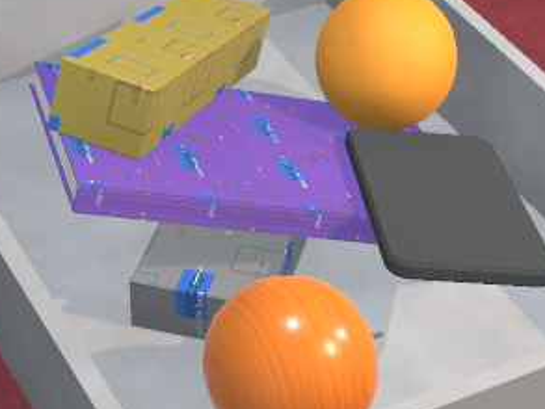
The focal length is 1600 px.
Checking: how far is the phone at (447, 209) from pixel (218, 287) in cm? Number only.
11.3
Camera distance of pixel (352, 140) in cm? Number only.
81.4
Does pixel (307, 82) sit beyond the 50 cm mark from the camera?
yep
Find the difference in distance from the camera, pixel (456, 112) versus the phone at (447, 209). [cm] Number only.
15.5
